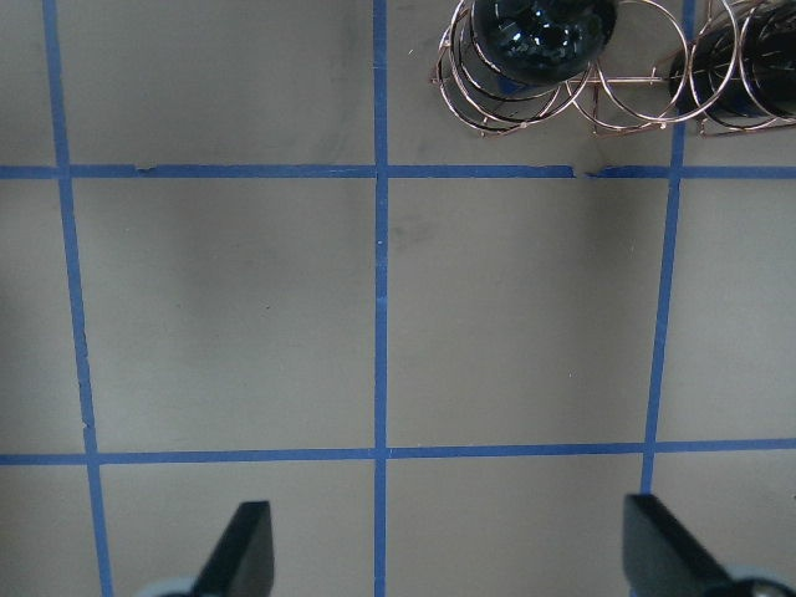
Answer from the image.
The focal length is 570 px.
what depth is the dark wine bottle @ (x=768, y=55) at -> Maybe 13 in.
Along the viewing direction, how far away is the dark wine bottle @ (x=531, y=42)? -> The camera is 11 in from the dark wine bottle @ (x=531, y=42).
